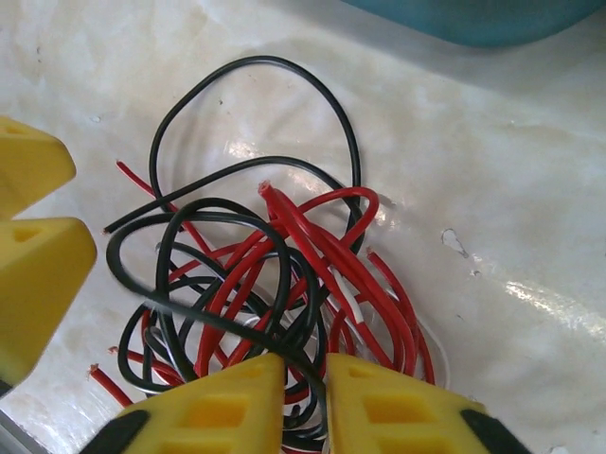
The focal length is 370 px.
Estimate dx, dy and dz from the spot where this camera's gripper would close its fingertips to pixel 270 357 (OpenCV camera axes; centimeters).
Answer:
(-0.8, -0.6, -0.8)

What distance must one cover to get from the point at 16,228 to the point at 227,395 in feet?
0.217

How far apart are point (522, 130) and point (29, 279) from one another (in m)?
0.154

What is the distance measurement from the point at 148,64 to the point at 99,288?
11.3 cm

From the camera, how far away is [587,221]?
0.123m

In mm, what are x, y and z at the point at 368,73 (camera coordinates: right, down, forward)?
(26, -62, 145)

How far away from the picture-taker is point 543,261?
12.7 cm

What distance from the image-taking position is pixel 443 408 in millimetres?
64

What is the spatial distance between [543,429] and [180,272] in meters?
0.150

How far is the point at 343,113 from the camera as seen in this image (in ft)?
0.485

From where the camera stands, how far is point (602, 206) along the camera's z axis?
0.122m

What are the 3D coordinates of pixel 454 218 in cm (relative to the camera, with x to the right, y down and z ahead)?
(5.6, -0.5, 13.6)

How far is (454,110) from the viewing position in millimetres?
136

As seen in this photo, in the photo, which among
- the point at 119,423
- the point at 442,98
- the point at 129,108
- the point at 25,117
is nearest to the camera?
the point at 119,423

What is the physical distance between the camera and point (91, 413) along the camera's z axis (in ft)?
0.626

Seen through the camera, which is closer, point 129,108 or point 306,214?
point 306,214

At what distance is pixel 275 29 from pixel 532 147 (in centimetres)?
11.2

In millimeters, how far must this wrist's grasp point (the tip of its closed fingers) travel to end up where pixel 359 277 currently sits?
33

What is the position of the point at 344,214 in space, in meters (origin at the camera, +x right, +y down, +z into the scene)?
(0.016, -0.007, 0.149)

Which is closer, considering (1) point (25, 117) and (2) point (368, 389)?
(2) point (368, 389)

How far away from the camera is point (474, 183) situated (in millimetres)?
134

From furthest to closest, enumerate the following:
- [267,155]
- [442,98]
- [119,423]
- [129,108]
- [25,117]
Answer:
[25,117] → [129,108] → [267,155] → [442,98] → [119,423]

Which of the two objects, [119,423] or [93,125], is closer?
[119,423]

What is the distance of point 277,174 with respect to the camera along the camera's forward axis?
15.8cm

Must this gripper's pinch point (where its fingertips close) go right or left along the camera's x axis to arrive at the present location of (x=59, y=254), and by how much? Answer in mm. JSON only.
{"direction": "left", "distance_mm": 62}

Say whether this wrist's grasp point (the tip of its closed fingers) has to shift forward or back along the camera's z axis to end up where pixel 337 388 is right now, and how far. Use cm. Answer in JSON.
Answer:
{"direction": "back", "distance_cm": 2.1}
